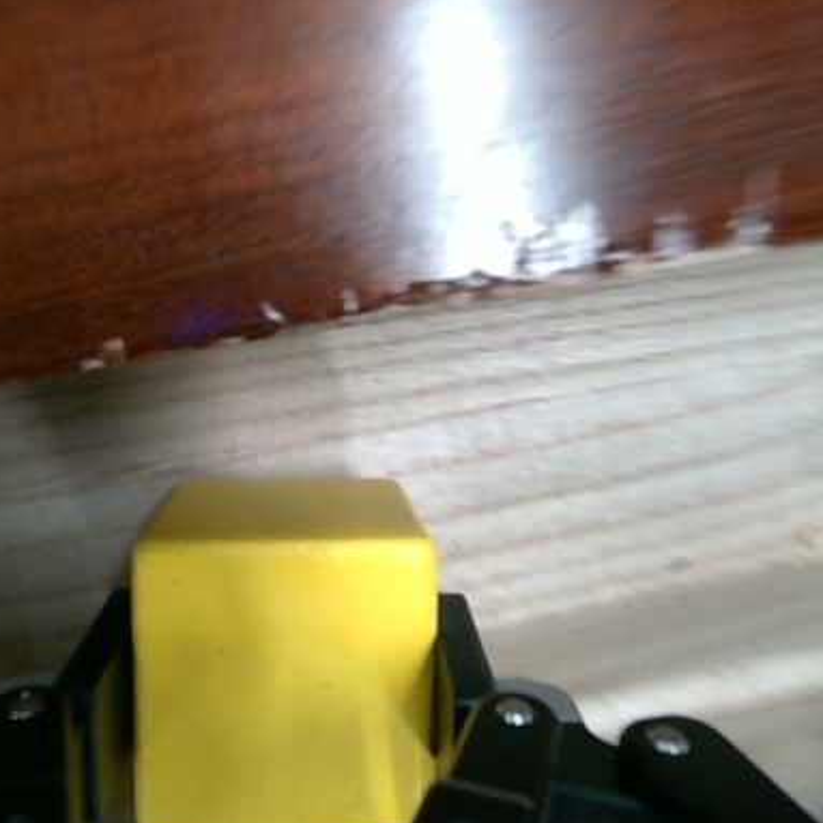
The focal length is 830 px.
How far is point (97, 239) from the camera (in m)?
0.105
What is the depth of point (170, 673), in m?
0.133
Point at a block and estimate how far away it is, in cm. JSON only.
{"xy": [282, 652], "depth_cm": 13.4}
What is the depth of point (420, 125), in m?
0.109
